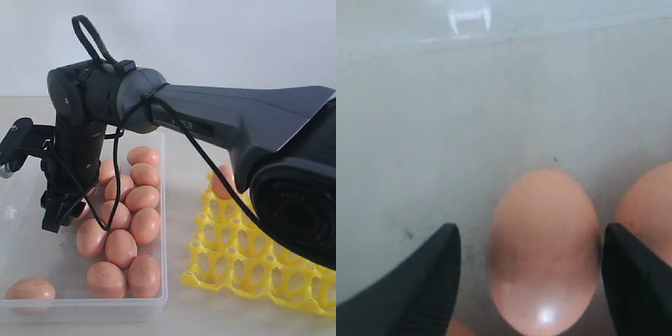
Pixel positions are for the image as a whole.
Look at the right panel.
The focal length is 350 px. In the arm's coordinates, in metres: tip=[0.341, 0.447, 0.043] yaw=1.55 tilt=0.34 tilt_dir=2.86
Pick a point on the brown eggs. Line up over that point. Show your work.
Brown eggs: pixel (545, 248)
Going straight down, the gripper lands at: (535, 248)
Gap right in the picture: about 0.001 m
Gap up in the picture: about 0.003 m
Picture right, in the arm's axes = (cos(yaw), sin(yaw)) = (cos(1.55), sin(1.55)) = (0.021, 1.000)
Picture up, in the arm's axes = (-sin(yaw), cos(yaw)) = (-1.000, 0.021)
Move = gap right * picture right + gap up * picture up = 0.001 * (0.021, 1.000) + 0.003 * (-1.000, 0.021) = (-0.003, 0.001) m
Goal = tip + move = (0.341, 0.447) + (-0.003, 0.001) = (0.338, 0.448) m
Distance to move = sqrt((-0.003)^2 + 0.001^2) = 0.003 m
Lined up before the move (within 0.02 m)? 0.003 < 0.02, so yes
